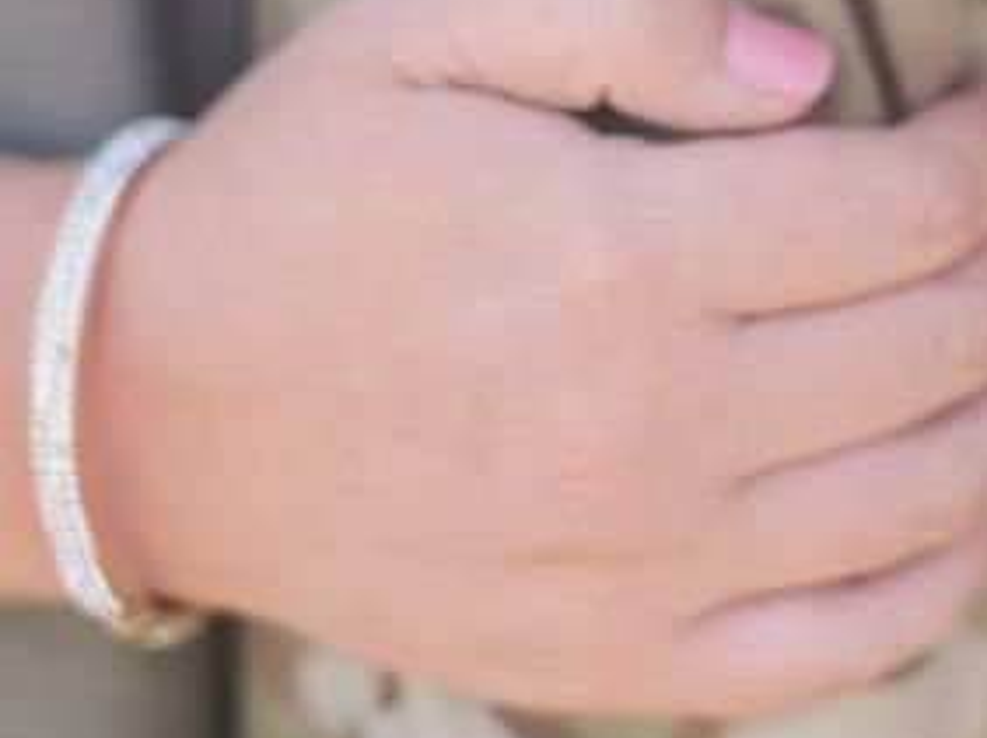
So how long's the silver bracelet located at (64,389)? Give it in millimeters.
Approximately 62mm.
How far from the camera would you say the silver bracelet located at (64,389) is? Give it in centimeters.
Approximately 54.0cm.
